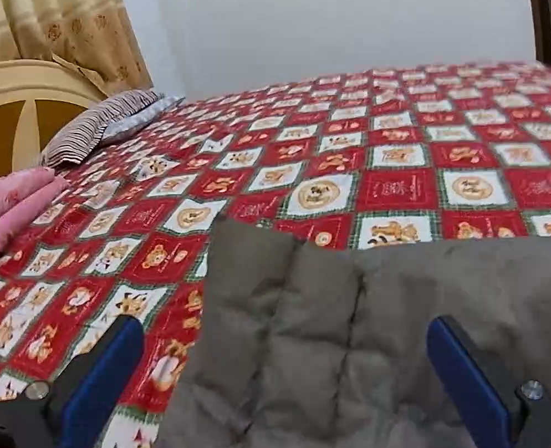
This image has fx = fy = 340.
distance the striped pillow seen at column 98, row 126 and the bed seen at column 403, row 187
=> 1.177 metres
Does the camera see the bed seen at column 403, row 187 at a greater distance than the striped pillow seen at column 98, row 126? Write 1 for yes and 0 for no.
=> 0
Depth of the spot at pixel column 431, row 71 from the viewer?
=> 0.965 metres
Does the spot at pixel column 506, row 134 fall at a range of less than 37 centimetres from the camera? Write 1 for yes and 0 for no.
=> 0
